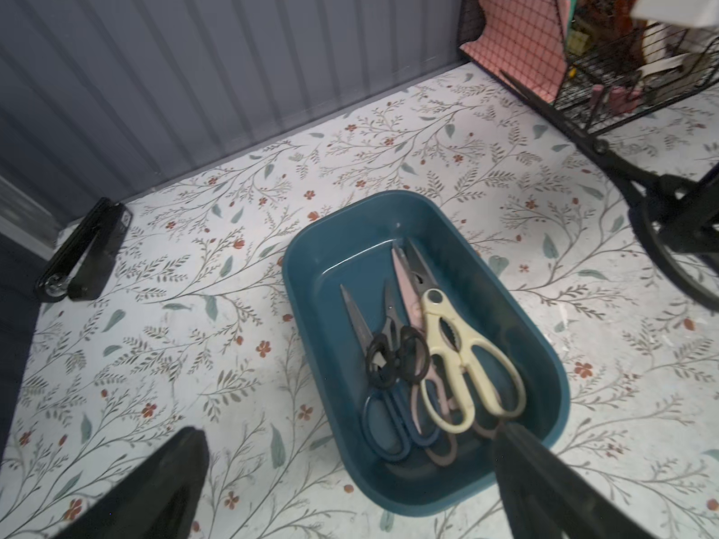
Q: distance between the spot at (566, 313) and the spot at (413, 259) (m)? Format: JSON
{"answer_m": 0.152}

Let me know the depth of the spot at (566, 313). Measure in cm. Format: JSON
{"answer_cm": 29.9}

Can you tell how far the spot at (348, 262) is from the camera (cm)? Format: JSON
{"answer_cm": 35.6}

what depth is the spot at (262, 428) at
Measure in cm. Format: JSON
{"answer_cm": 28.2}

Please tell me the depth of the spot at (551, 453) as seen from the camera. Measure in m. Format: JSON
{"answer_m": 0.081}

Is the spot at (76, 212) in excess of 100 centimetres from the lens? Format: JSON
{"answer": false}

